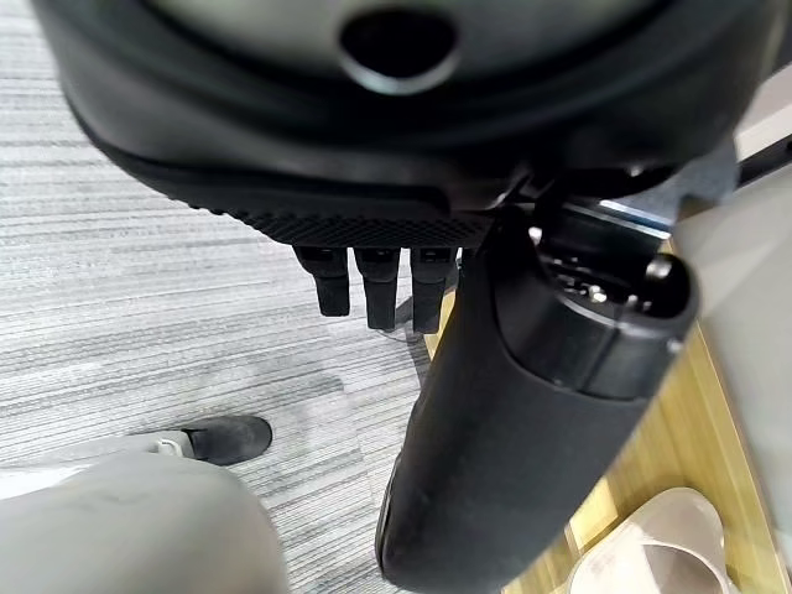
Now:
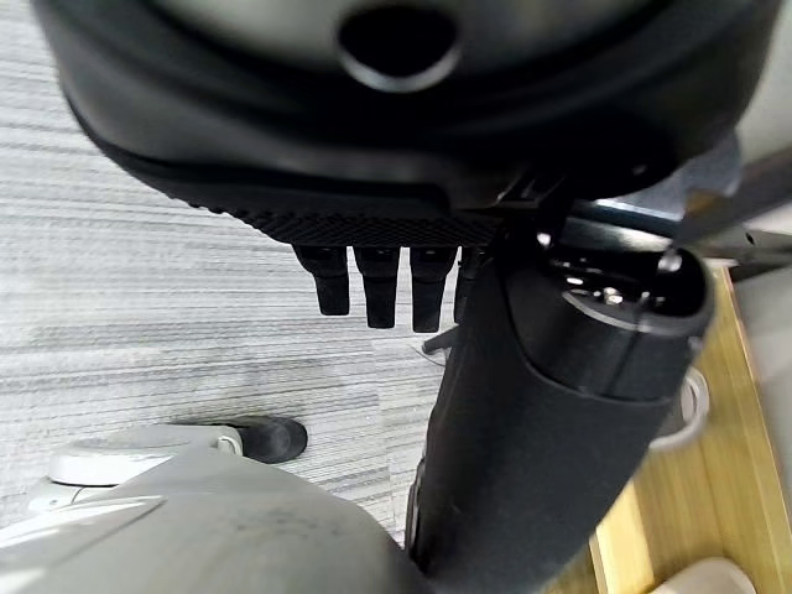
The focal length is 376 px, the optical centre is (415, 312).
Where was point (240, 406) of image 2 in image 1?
[196, 410]
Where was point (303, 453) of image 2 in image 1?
[270, 448]
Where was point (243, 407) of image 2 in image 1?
[199, 411]
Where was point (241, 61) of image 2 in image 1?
on the gripper
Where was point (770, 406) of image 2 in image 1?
[713, 336]
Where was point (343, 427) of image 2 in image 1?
[309, 416]
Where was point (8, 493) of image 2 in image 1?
out of view
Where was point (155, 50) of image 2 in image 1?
on the gripper
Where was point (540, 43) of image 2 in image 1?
on the gripper
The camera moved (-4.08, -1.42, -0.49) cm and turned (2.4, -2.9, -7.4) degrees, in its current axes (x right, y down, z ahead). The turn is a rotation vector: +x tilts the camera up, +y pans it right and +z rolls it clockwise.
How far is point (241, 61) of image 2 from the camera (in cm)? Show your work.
Match in image 1: it moves with the camera, so can't triangulate
Depth by eye ≈ 4.2 cm
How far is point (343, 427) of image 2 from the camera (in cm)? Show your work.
Match in image 1: (309, 416)
Lens distortion: small
With the camera's turn undone = (309, 416) rotated by (-2.4, 2.9, 7.4) degrees = (315, 418)
Parallax in x = 315 - 343 = -28 px
Pixels from centre = 315 - 415 = -100 px
Depth = (focal length · move right - pixels from centre · move ahead) / parallax = (376 · (-4.08) - (-100) · (-0.49)) / (-28) = (-1534.08 - 49) / (-28) = -1583.08 / (-28) = 56.5 cm
